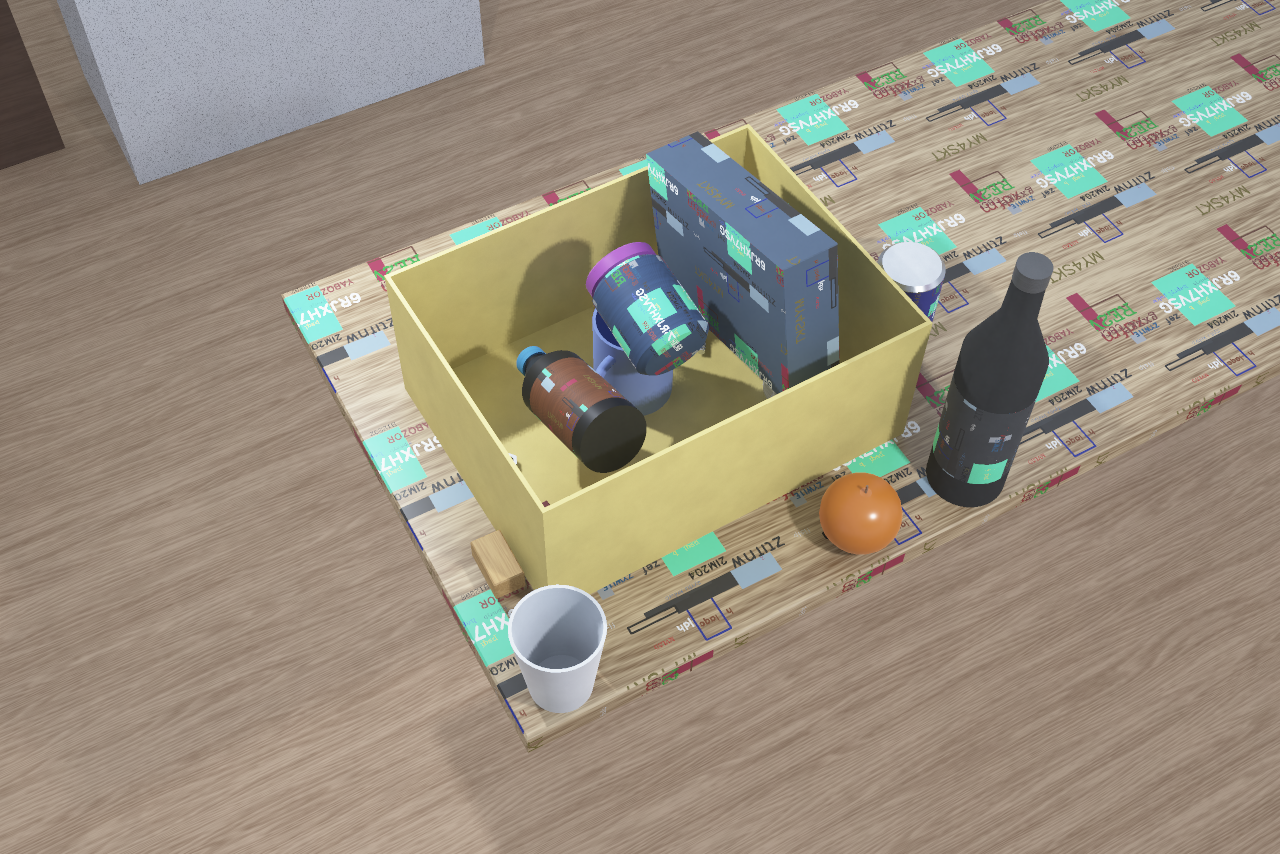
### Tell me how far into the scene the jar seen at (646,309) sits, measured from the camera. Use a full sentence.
The distance between the lens and the jar seen at (646,309) is 1.35 m.

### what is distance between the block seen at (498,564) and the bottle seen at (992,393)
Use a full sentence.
The vector from the block seen at (498,564) to the bottle seen at (992,393) has a length of 0.46 m.

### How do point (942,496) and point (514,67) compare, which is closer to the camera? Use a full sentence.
Looking at point (942,496) and point (514,67), the camera sits closer to point (942,496).

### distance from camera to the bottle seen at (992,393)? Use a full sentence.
The scene depth at the bottle seen at (992,393) is 1.31 m.

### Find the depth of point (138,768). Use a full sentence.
In this image, the depth of point (138,768) is roughly 2.22 m.

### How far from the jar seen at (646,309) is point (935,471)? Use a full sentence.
Point (935,471) and the jar seen at (646,309) sit about 0.32 m from each other.

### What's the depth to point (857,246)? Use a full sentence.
The camera is separated from point (857,246) by 1.41 m.

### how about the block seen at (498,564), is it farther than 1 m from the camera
Yep.

